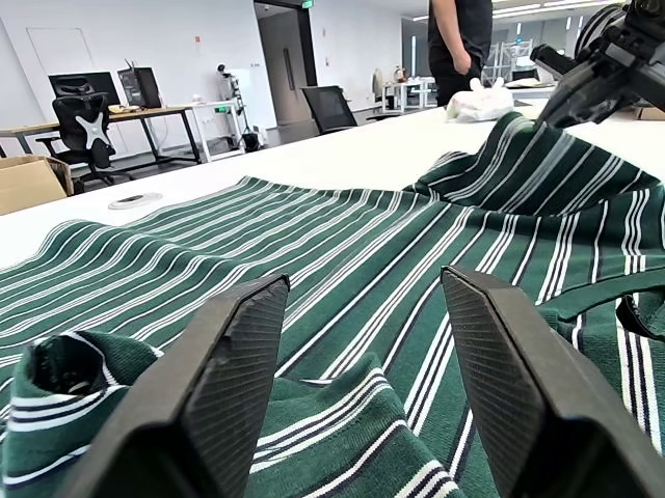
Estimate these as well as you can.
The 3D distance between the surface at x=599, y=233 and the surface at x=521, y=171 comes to 9 centimetres.
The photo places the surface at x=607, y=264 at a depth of 23 centimetres.
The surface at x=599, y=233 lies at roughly 26 centimetres from the camera.
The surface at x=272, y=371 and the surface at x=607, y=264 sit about 26 centimetres from each other.
